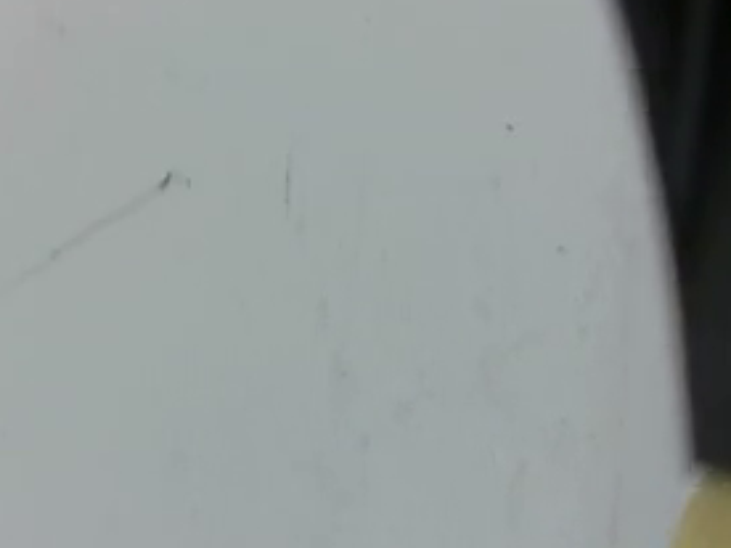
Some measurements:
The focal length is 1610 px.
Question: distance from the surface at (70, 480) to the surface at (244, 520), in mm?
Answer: Straight line: 60 millimeters.

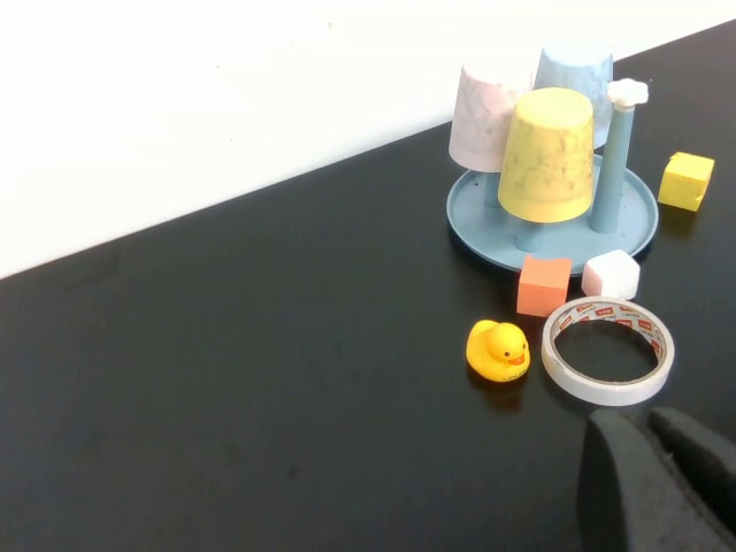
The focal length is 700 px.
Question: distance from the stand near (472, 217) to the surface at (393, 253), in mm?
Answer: Straight line: 93 millimeters.

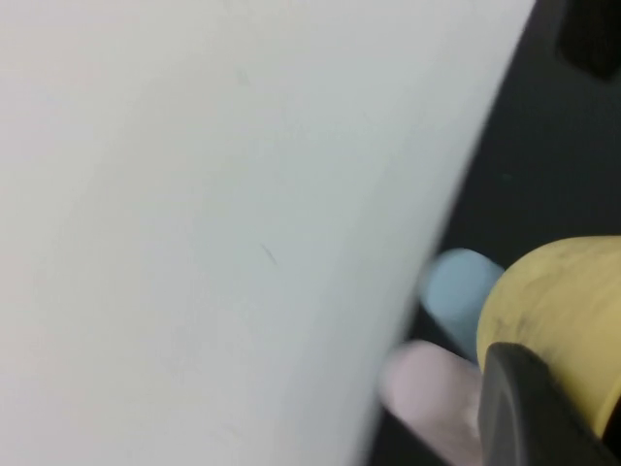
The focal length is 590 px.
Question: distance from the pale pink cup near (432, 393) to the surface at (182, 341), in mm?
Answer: Straight line: 224 millimeters.

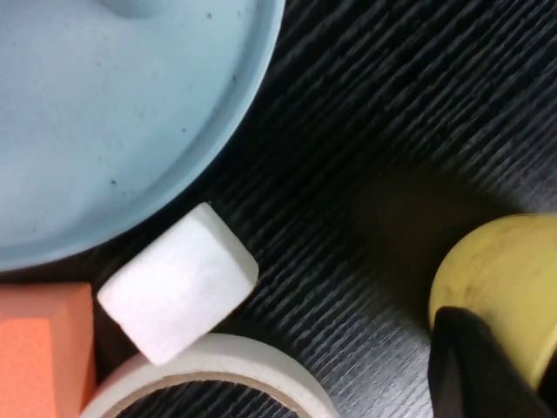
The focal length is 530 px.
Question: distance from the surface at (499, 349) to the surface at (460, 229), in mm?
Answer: Straight line: 71 millimeters.

